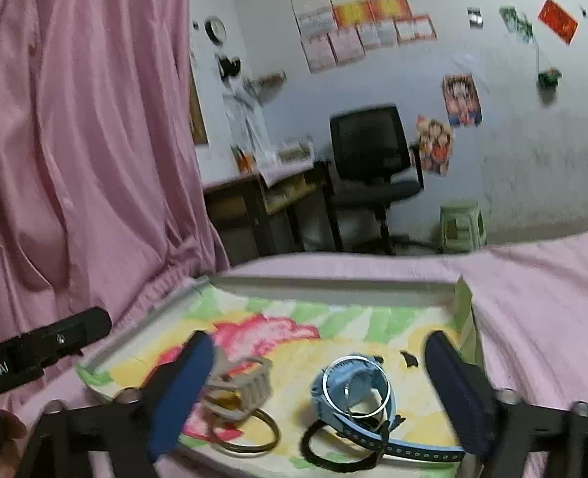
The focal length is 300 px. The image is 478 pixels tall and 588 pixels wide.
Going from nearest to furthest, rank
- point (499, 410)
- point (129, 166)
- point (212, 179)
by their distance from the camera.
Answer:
point (499, 410) < point (129, 166) < point (212, 179)

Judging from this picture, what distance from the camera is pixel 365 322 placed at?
0.301 metres

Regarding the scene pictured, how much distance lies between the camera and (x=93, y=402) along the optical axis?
22.0cm

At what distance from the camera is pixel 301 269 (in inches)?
19.52

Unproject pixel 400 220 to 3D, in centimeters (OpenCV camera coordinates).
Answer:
(73.5, -13.5, 198.3)

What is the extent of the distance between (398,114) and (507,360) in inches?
68.58

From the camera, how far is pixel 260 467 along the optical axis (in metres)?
0.150

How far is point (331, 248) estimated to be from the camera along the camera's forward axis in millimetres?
2172

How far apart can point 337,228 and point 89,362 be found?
1909 millimetres

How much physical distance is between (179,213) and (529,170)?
7.000ft

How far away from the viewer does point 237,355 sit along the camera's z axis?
28.2cm

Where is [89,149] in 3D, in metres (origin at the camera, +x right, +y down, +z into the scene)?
(-0.605, -0.269, 0.700)

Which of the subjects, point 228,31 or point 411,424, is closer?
point 411,424

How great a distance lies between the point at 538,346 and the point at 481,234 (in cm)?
169.1

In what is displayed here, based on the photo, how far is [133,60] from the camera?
29.94 inches

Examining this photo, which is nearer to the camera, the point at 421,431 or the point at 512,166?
the point at 421,431

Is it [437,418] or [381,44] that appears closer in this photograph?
[437,418]

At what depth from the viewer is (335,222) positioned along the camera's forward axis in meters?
2.061

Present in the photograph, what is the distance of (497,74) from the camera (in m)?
1.451

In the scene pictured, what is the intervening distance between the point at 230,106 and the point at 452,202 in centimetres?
150.8

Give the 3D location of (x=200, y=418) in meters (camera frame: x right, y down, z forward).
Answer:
(-0.078, 0.141, 0.199)

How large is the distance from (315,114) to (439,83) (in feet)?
2.909

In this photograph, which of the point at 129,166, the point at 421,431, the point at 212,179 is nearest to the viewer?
the point at 421,431
